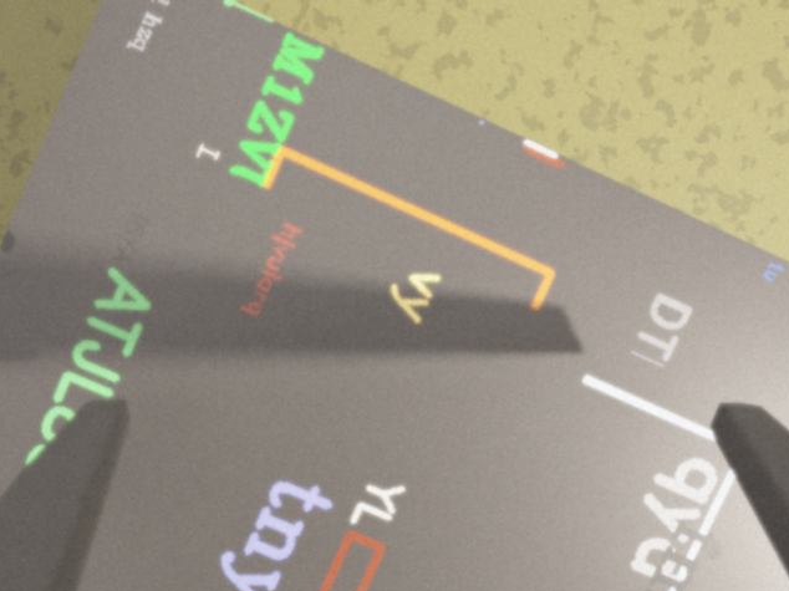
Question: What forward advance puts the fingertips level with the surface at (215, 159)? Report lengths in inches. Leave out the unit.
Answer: 1

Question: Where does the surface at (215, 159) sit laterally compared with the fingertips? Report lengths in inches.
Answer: left by 1

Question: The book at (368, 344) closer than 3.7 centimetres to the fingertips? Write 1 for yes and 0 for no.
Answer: 1

